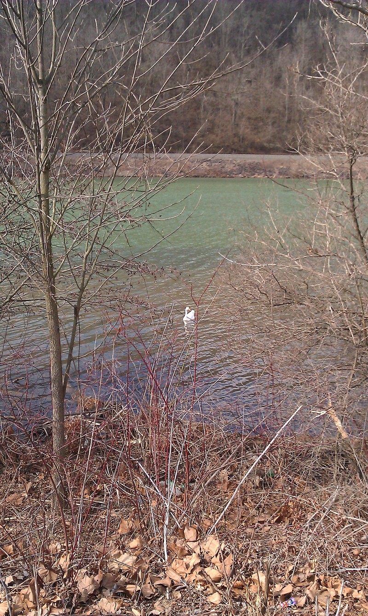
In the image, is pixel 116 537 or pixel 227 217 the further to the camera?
pixel 227 217

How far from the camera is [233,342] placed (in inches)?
338

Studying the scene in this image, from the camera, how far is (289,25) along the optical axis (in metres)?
2.76

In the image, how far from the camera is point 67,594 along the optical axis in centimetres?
267

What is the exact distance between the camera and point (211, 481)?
4.07 meters

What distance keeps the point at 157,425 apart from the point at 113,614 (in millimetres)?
1115

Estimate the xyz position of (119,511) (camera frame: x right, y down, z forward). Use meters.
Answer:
(-0.45, 1.40, 3.66)

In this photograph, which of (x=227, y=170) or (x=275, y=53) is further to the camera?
(x=275, y=53)

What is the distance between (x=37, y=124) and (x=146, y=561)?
99.8 inches

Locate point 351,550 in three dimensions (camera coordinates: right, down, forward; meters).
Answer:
(0.99, 1.44, 3.14)

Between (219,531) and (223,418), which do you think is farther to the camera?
(223,418)

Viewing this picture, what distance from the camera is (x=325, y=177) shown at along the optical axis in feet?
24.6

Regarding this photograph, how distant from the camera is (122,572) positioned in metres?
2.86

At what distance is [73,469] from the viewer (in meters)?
3.57

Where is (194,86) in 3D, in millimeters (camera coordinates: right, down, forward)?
(63, -1351, 3242)

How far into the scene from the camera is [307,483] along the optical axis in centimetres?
433

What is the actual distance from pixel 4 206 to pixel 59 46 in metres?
1.40

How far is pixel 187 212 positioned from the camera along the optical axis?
22.1 meters

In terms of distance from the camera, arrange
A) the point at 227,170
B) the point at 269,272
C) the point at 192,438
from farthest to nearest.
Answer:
the point at 227,170 → the point at 269,272 → the point at 192,438

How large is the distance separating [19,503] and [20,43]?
119 inches

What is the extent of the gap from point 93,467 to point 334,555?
6.43ft

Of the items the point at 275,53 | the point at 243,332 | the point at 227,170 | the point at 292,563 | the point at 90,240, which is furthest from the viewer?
the point at 275,53

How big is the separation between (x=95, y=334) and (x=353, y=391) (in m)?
4.63
